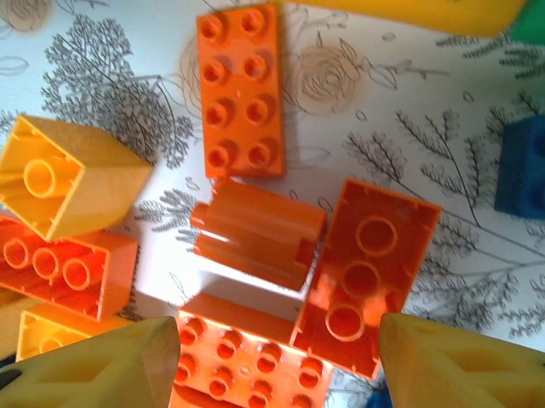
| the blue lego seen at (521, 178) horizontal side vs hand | Right |
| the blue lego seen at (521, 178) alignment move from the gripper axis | Right: 7.6 centimeters and up: 3.6 centimeters |
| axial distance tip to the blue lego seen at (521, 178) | 2.6 centimeters |
